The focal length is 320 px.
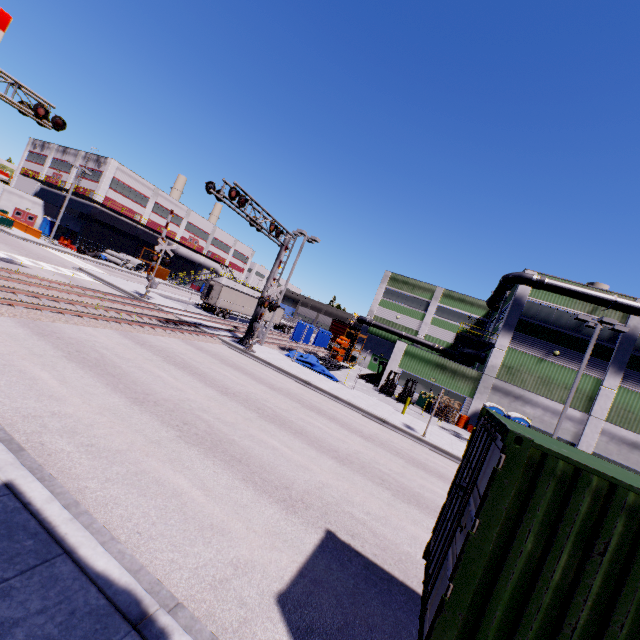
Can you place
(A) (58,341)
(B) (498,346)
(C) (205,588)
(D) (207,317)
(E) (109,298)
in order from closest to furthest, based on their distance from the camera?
1. (C) (205,588)
2. (A) (58,341)
3. (E) (109,298)
4. (B) (498,346)
5. (D) (207,317)

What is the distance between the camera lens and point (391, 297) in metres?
48.6

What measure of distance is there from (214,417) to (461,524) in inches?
309

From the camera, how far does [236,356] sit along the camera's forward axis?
19734mm

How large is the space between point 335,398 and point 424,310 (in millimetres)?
31829

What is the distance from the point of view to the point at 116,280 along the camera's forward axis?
30422mm

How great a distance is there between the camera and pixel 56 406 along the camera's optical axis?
6984 mm

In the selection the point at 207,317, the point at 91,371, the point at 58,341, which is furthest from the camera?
the point at 207,317

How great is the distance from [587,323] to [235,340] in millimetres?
23065

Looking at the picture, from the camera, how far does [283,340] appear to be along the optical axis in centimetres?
3659

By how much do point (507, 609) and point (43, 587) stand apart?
4.50 metres

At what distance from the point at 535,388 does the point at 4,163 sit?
113 metres

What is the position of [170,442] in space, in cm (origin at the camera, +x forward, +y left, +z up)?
(740, 346, -283)

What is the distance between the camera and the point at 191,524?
17.3ft

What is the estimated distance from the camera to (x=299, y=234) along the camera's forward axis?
26562 millimetres

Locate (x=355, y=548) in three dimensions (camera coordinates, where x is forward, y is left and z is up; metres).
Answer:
(6.34, -0.70, -4.53)

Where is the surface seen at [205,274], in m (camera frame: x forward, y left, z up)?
(70.62, 25.27, 10.04)

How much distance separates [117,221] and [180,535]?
61.1 m

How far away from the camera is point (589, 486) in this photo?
8.75 feet

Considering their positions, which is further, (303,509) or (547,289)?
(547,289)

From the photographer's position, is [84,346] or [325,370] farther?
[325,370]

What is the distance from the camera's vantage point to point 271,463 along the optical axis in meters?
8.34

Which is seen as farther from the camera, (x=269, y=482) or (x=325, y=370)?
(x=325, y=370)
